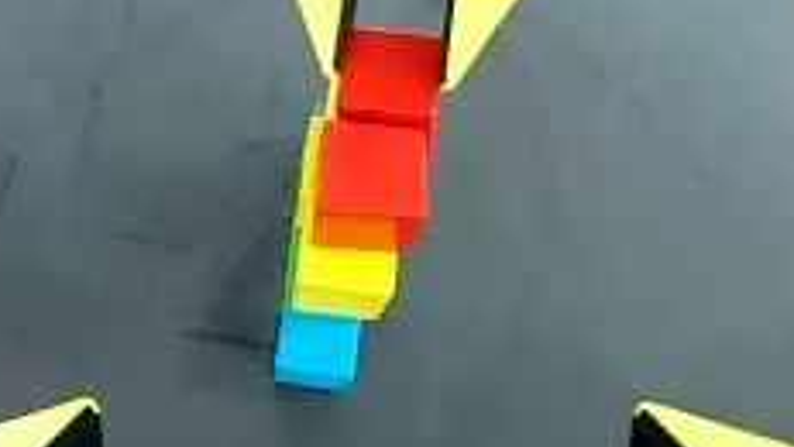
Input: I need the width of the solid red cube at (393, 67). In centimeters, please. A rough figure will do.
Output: A grasp on the solid red cube at (393, 67) requires a jaw opening of about 3 cm.
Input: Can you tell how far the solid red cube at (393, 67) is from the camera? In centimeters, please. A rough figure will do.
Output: The z-distance from the camera to the solid red cube at (393, 67) is 23 cm.
